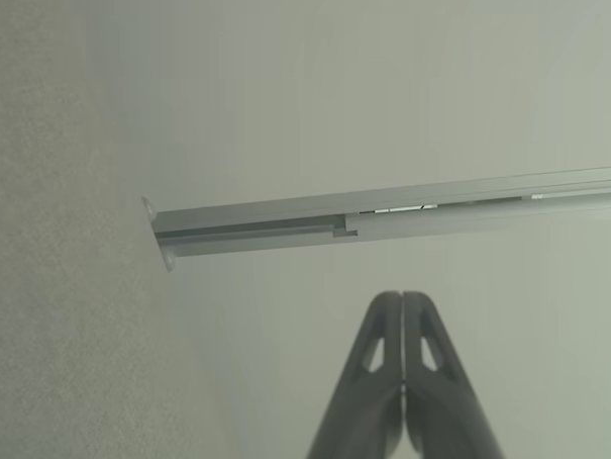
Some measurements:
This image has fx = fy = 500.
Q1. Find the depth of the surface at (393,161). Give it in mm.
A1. 640 mm

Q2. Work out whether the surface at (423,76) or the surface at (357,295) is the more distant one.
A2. the surface at (357,295)

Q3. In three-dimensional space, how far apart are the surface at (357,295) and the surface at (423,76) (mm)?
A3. 317 mm

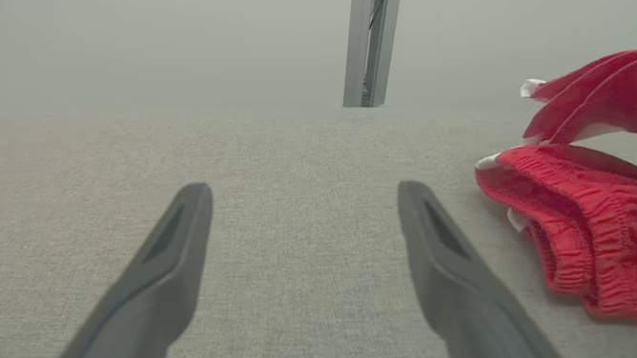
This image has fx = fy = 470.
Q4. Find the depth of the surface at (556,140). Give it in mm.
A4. 278 mm

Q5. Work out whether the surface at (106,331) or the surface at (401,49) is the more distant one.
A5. the surface at (401,49)

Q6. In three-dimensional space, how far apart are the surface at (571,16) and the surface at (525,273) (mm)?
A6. 603 mm

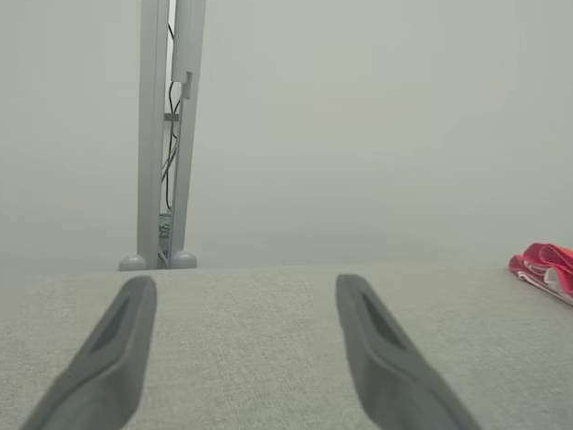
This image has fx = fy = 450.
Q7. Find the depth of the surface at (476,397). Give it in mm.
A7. 274 mm

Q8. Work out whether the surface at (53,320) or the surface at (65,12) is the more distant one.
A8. the surface at (65,12)

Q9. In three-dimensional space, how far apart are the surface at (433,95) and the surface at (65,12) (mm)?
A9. 515 mm

